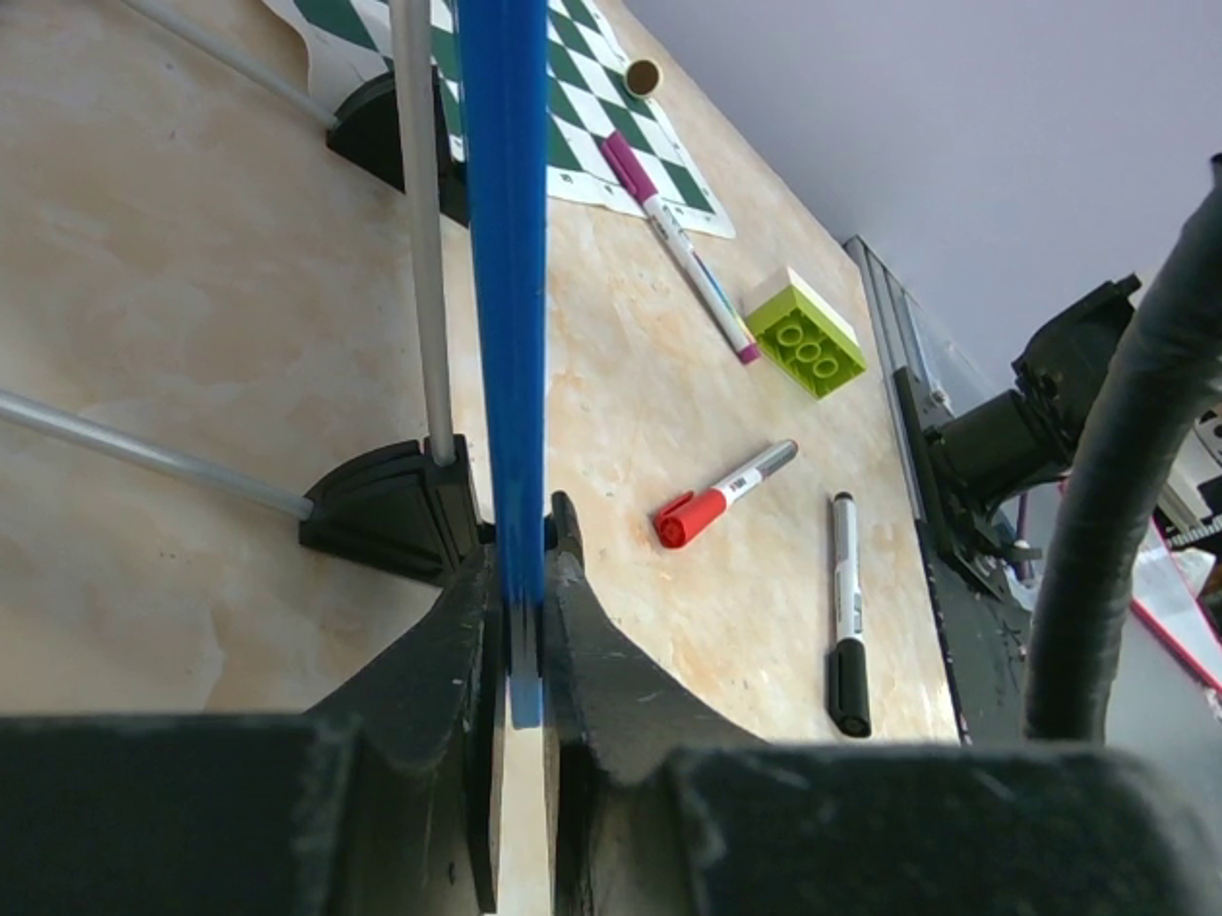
Suppose someone stood far beyond both objects, looking straight back toward the camera. Which would be nearer to them, the green brick seen at 804,334 or the red-capped marker seen at 690,512?
a) the red-capped marker b) the green brick
b
Rotating the picture 90 degrees counterclockwise, which would sit farther right, the green brick seen at 804,334 or the red-capped marker seen at 690,512?
a) the green brick b) the red-capped marker
b
